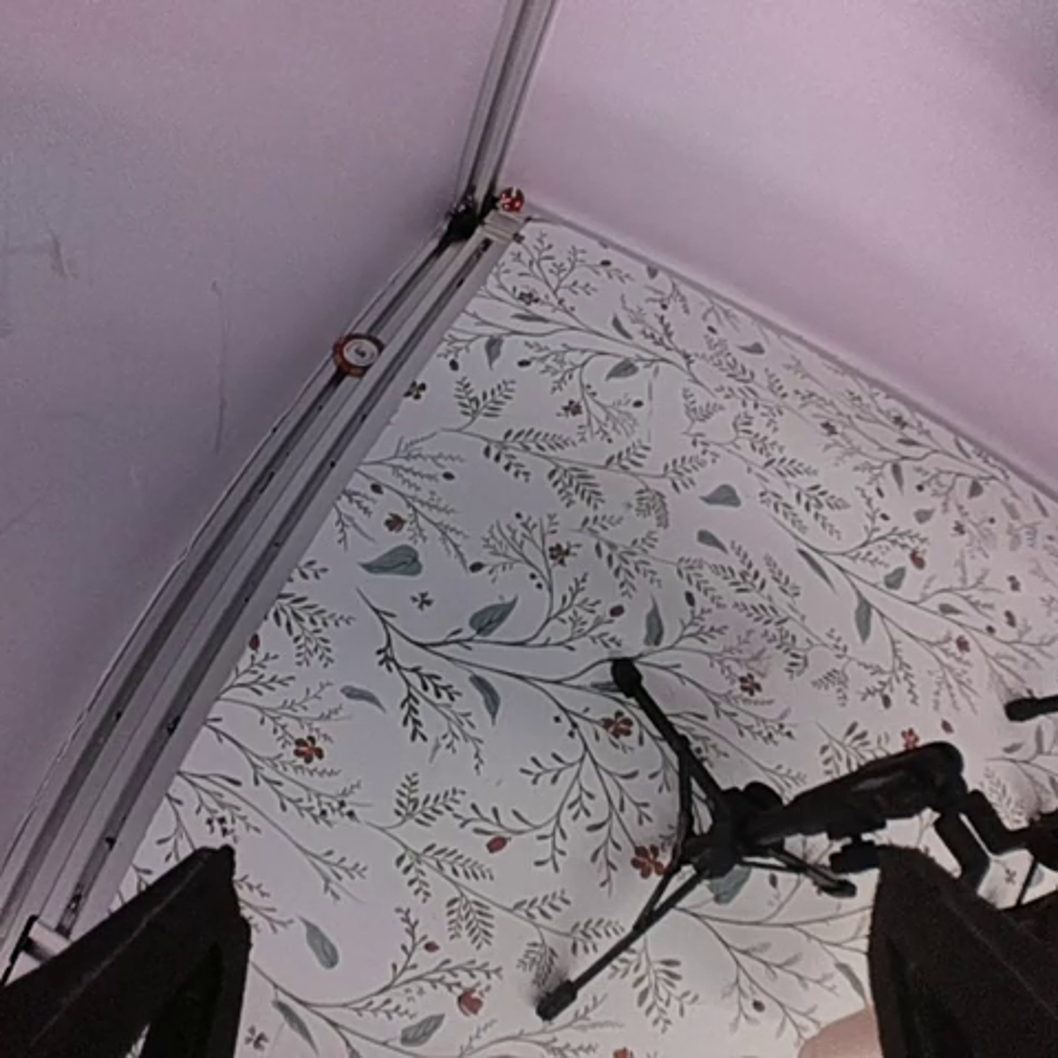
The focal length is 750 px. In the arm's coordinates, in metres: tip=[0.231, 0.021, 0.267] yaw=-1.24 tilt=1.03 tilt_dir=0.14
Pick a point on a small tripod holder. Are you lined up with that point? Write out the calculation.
Small tripod holder: pixel (737, 827)
Spot straight below the gripper: (385, 922)
Offset right in the picture: about 0.139 m
Offset up in the picture: about 0.041 m
Picture right, in the arm's axes = (cos(yaw), sin(yaw)) = (cos(-1.24), sin(-1.24)) = (0.325, -0.946)
Picture up, in the arm's axes = (-sin(yaw), cos(yaw)) = (0.946, 0.325)
Move = offset right * picture right + offset up * picture up = 0.139 * (0.325, -0.946) + 0.041 * (0.946, 0.325) = (0.084, -0.118) m
Target = tip + move = (0.231, 0.021) + (0.084, -0.118) = (0.315, -0.097) m
Distance to move = sqrt(0.084^2 + (-0.118)^2) = 0.145 m
Lined up (within 0.02 m)? 0.145 >= 0.02, so no
